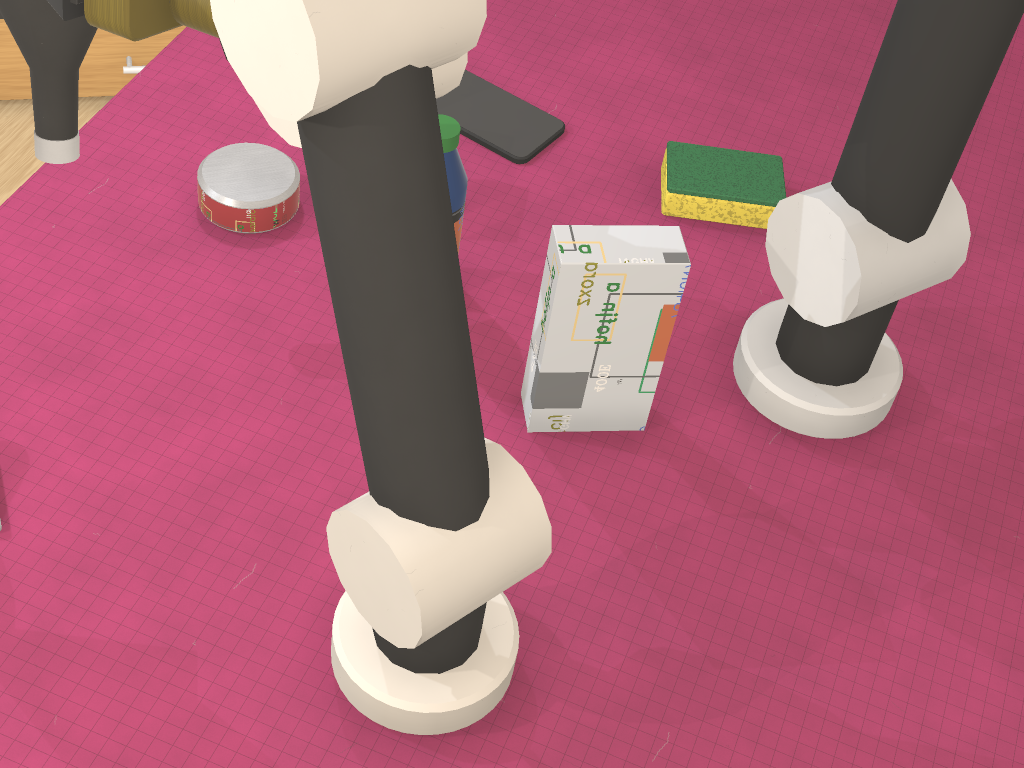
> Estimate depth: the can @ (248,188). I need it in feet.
4.1 ft
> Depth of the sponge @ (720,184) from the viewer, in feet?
4.4 ft
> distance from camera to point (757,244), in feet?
4.4 ft
